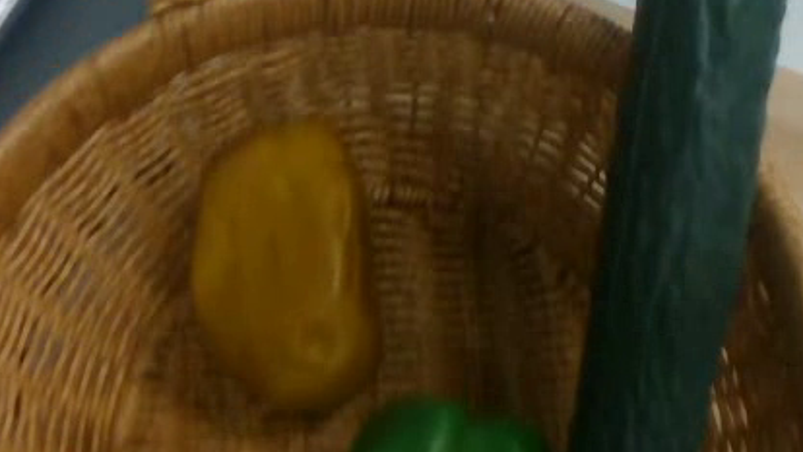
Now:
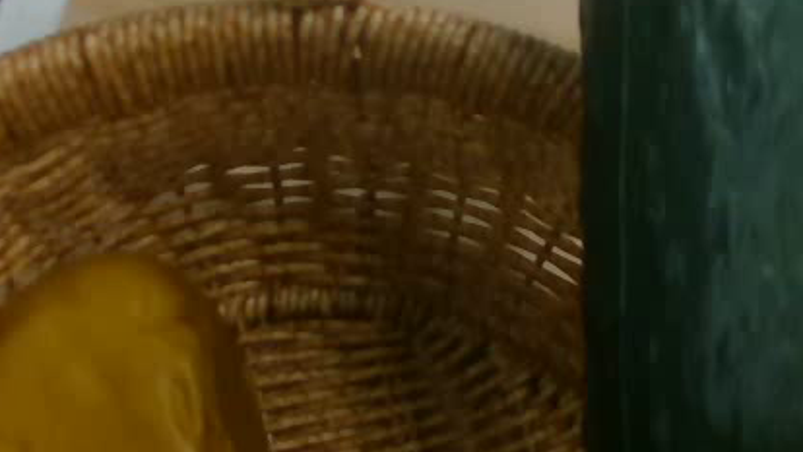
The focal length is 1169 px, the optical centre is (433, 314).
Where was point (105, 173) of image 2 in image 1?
[308, 76]
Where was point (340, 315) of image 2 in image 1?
[438, 209]
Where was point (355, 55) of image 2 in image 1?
[490, 18]
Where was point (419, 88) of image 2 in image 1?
[528, 46]
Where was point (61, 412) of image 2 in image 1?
[261, 203]
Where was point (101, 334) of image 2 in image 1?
[295, 162]
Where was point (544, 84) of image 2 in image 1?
[608, 48]
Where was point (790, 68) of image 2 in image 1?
[752, 34]
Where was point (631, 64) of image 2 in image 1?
[662, 20]
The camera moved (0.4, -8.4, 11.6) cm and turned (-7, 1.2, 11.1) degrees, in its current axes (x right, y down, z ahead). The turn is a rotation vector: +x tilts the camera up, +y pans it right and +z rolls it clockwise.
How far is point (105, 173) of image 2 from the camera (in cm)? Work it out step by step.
In image 1: (308, 76)
Lens distortion: small
Without the rotation = (308, 76) rotated by (7, -1.2, -11.1) degrees = (220, -45)
Shift in y = -45 - 173 = -218 px
Pixels from centre = -45 - 314 = -359 px
Depth = (focal length * move down - pixels from centre * move ahead) / shift = (1169 * (-8.4) - (-359) * 11.6) / (-218) = (-9819.6 - (-4164.4)) / (-218) = -5655.2 / (-218) = 25.9 cm
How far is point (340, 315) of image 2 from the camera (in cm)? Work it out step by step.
In image 1: (438, 209)
Lens distortion: small
Without the rotation = (438, 209) rotated by (7, -1.2, -11.1) degrees = (379, 67)
Shift in y = 67 - 315 = -248 px
Pixels from centre = 67 - 314 = -247 px
Depth = (focal length * move down - pixels from centre * move ahead) / shift = (1169 * (-8.4) - (-247) * 11.6) / (-248) = (-9819.6 - (-2865.2)) / (-248) = -6954.4 / (-248) = 28.0 cm
